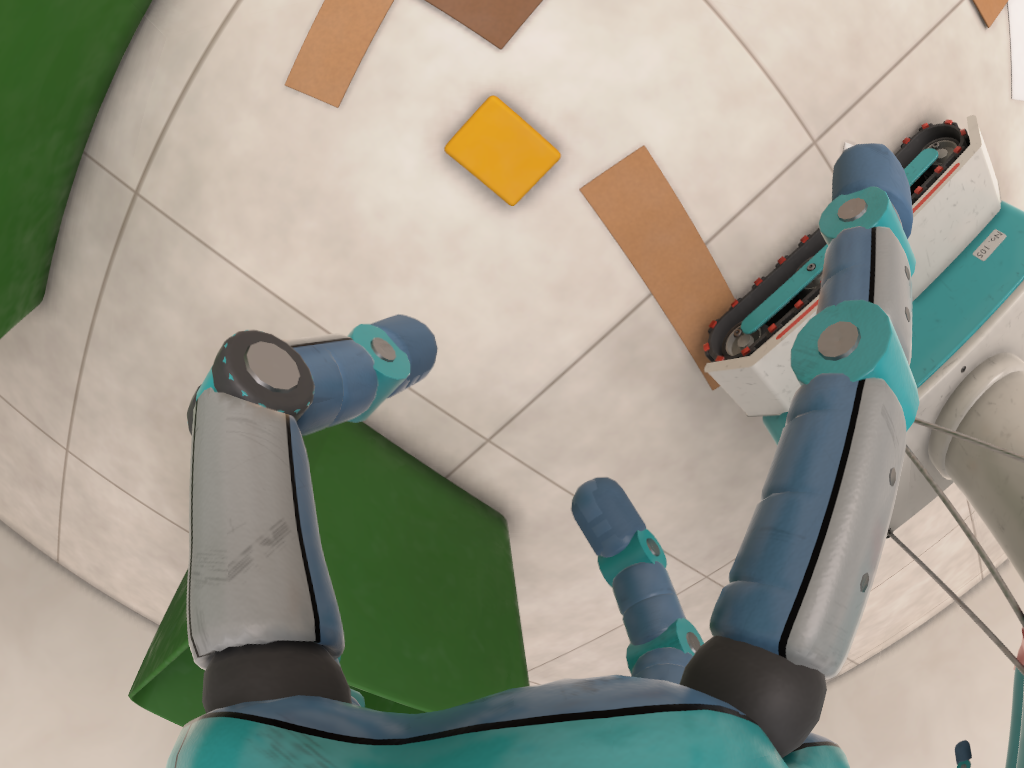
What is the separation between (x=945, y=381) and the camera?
1.340ft

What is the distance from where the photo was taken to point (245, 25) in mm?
407

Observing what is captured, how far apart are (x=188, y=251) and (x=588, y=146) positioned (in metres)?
0.507

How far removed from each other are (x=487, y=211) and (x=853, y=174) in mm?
513

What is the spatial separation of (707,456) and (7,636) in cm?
169.6

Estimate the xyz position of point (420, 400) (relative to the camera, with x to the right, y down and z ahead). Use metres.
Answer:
(-0.125, 0.023, 0.692)

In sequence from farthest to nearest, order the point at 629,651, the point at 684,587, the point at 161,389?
the point at 684,587 > the point at 161,389 > the point at 629,651

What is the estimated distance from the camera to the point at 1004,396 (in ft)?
1.176

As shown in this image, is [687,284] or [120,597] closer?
[687,284]

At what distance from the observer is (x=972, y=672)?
1084 millimetres

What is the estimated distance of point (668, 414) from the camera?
720mm

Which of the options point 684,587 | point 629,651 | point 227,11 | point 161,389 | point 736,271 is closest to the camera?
point 629,651

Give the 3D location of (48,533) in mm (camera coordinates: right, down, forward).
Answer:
(-1204, 388, 901)

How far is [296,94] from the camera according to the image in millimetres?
460

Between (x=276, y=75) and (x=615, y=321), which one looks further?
(x=615, y=321)

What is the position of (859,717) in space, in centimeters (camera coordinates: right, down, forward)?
(133.0, 127.7, 134.3)

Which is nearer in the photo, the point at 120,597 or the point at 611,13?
the point at 611,13

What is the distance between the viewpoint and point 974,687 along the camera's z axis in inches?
41.09

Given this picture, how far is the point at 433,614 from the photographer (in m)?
0.554

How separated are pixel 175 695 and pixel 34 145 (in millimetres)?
827

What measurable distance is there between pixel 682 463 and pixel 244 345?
789mm

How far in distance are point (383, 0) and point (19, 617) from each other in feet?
5.201

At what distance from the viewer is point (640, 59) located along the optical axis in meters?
0.454
